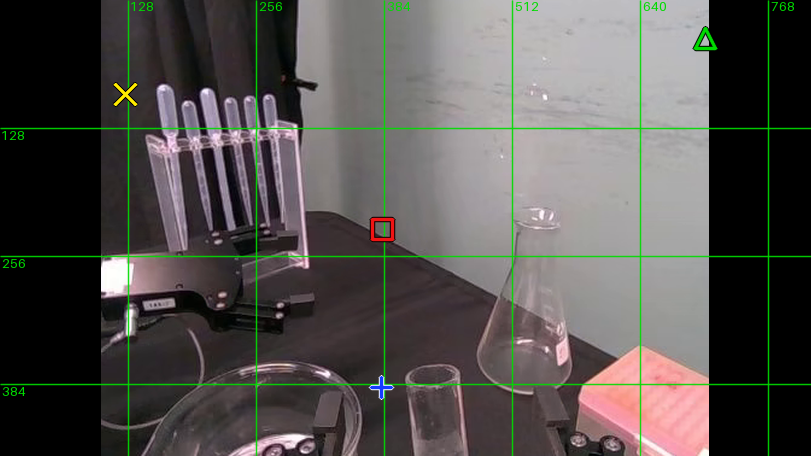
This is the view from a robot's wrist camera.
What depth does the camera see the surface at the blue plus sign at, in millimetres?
Approximately 418 mm.
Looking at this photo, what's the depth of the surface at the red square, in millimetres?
Its depth is about 1248 mm.
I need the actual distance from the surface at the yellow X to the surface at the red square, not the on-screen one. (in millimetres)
654 mm or so.
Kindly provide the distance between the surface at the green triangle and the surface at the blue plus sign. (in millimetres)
Close to 548 mm.
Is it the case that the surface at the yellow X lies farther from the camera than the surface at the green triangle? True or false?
true
